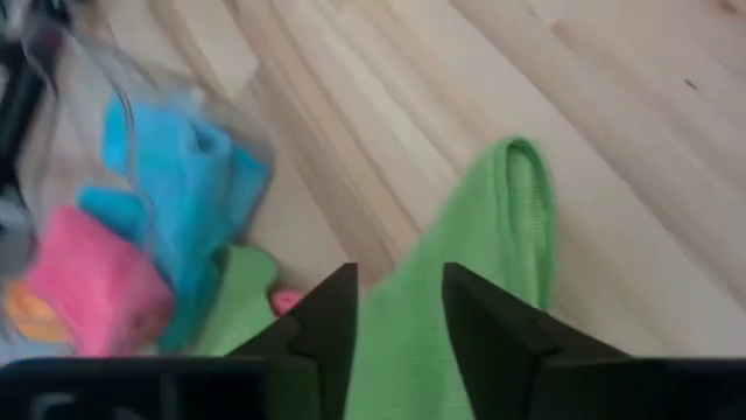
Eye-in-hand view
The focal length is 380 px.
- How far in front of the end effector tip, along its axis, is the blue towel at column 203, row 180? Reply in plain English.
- Counting only the direction the gripper points, the blue towel at column 203, row 180 is ahead of the jaw tips by 0.138 meters.
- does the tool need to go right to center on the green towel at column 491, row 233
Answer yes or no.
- Yes.
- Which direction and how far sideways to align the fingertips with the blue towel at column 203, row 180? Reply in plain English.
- In the left-right direction, the blue towel at column 203, row 180 is displaced from the claw by 0.118 meters left.
